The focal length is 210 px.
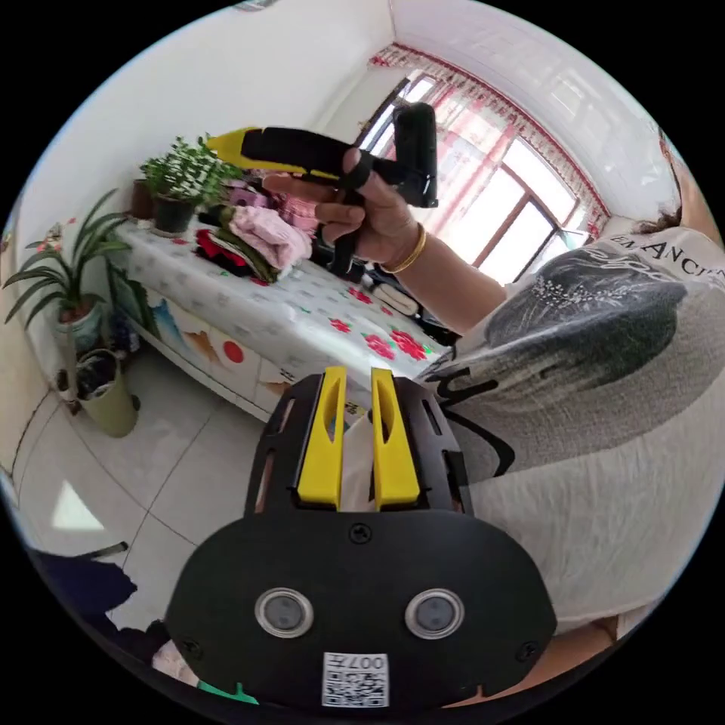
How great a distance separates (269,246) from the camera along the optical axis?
0.854 metres

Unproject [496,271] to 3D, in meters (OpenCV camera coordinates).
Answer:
(2.189, -1.615, 2.916)

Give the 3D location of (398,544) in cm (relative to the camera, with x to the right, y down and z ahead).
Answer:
(0.9, 4.6, 4.4)

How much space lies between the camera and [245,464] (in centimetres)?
106.0

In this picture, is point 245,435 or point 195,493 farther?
point 245,435

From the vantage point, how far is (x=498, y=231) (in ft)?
8.253

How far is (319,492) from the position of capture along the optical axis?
2.41 inches

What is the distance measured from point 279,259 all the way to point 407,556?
1083 mm

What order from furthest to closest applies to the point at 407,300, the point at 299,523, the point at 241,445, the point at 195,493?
the point at 407,300, the point at 241,445, the point at 195,493, the point at 299,523

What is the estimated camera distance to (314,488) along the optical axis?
0.204 ft

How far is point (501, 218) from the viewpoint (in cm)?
237.9

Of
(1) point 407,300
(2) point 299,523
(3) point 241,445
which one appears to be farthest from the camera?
(1) point 407,300

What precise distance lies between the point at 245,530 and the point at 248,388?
3.849ft

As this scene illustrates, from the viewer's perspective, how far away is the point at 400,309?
5.176 ft

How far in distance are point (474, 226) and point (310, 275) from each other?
2889 mm

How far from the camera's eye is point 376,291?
1544mm

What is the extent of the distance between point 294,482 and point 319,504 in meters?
0.011

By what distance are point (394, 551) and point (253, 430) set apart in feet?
4.705

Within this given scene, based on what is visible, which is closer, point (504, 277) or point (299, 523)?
point (299, 523)

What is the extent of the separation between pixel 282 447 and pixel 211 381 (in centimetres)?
132.7

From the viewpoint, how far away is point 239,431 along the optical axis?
3.828 feet

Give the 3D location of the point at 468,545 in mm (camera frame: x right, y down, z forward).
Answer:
(28, 48, 42)

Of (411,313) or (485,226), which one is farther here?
(485,226)
